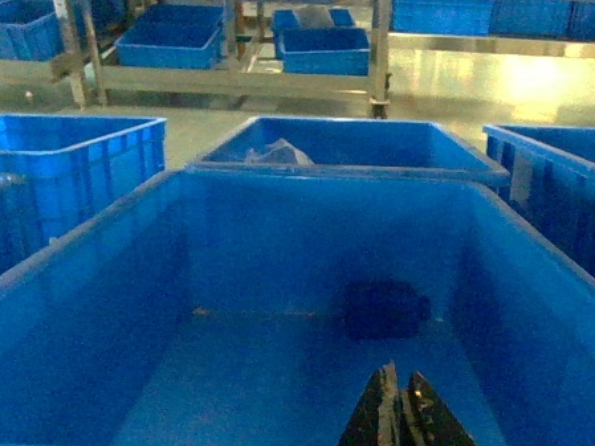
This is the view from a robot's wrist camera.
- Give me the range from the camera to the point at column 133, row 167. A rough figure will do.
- ~891 millimetres
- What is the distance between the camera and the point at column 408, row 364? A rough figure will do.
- ~488 millimetres
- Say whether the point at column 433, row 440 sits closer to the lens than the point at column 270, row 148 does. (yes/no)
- yes
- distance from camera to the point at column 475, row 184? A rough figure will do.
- ~526 millimetres
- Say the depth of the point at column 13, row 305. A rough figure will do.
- ~278 millimetres
